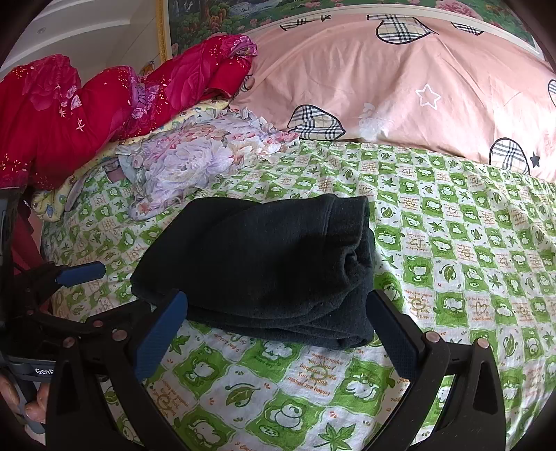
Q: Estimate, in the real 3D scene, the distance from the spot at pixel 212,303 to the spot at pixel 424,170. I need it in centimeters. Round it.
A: 42
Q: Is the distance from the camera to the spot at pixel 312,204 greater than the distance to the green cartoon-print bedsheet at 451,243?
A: No.
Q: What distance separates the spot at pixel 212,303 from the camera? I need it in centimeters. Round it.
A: 16
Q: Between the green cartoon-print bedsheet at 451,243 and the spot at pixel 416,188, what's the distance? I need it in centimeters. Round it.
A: 13
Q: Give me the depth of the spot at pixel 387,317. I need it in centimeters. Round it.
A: 8
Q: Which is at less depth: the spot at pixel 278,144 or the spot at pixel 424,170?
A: spot at pixel 424,170
